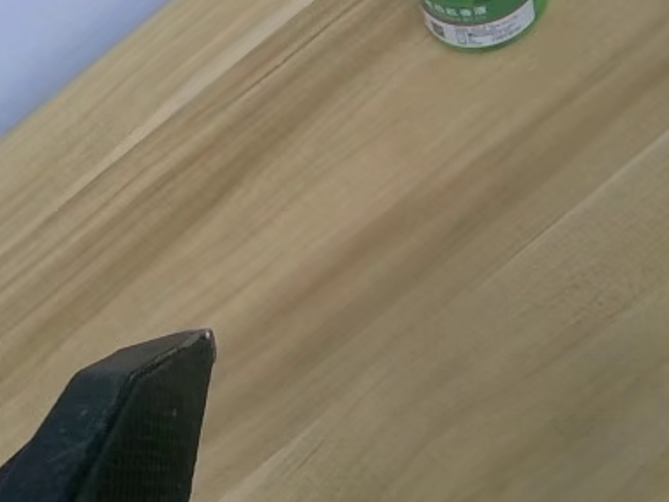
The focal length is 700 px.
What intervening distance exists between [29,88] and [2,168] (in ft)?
0.127

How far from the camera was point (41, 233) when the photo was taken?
0.995 feet

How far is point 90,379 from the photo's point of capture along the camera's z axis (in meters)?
0.079

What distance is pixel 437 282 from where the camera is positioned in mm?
230

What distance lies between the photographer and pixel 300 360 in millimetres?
238

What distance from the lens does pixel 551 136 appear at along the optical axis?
0.235 metres

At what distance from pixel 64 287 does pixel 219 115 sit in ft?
0.307

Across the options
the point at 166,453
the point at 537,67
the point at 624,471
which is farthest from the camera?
the point at 537,67

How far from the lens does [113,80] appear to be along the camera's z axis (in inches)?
12.78

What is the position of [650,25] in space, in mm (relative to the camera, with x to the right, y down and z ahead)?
(111, -79, 239)

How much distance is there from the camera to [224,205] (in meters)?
0.276

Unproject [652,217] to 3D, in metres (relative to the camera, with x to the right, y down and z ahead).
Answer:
(0.100, -0.011, 0.211)

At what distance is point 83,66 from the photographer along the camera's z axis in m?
0.322

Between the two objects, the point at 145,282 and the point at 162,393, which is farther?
the point at 145,282

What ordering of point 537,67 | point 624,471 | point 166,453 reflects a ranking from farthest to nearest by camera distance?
1. point 537,67
2. point 624,471
3. point 166,453

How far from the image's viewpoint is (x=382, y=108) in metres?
0.267

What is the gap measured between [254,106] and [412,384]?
0.137m

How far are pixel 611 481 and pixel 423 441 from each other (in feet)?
0.186

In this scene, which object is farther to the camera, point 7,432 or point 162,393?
point 7,432

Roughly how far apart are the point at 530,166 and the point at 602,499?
11.0cm

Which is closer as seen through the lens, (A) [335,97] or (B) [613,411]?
(B) [613,411]

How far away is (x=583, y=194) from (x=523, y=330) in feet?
0.163

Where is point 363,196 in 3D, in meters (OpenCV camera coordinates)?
(0.011, -0.020, 0.254)
